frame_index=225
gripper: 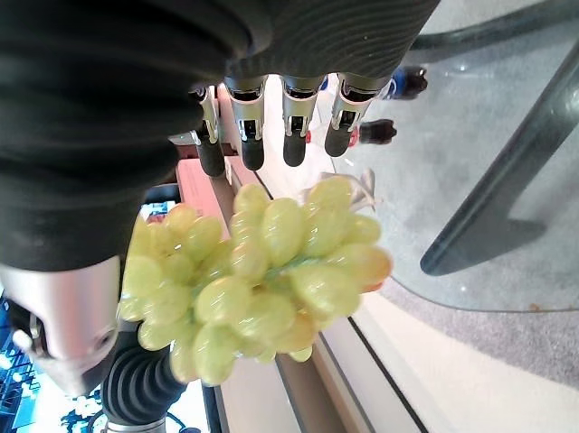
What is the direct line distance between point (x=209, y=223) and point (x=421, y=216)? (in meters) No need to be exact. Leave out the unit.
0.64
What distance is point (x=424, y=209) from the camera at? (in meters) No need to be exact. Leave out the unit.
0.63
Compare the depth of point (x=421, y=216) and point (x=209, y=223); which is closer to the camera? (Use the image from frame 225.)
point (x=209, y=223)
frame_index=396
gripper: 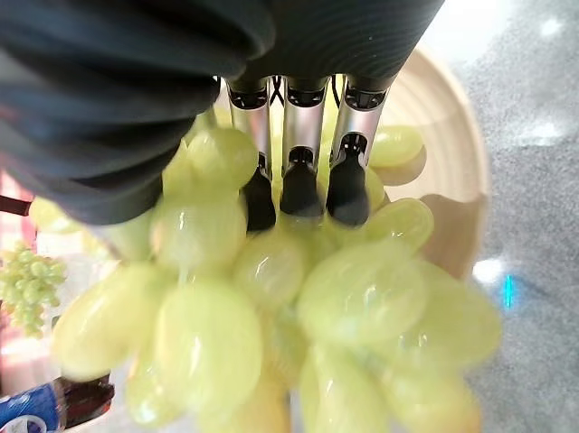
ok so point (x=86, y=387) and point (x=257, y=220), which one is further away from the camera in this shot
point (x=86, y=387)
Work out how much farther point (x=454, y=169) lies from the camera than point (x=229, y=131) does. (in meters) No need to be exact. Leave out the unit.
0.07
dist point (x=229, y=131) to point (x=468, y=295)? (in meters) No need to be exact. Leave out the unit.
0.09
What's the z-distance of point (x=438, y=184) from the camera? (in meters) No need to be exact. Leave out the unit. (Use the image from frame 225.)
0.59
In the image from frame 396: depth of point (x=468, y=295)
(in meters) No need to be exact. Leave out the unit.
0.08
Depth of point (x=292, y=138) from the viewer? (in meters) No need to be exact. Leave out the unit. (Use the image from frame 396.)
0.11
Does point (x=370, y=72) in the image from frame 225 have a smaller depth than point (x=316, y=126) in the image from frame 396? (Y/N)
Y.
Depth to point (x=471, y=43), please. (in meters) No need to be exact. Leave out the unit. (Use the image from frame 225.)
0.48
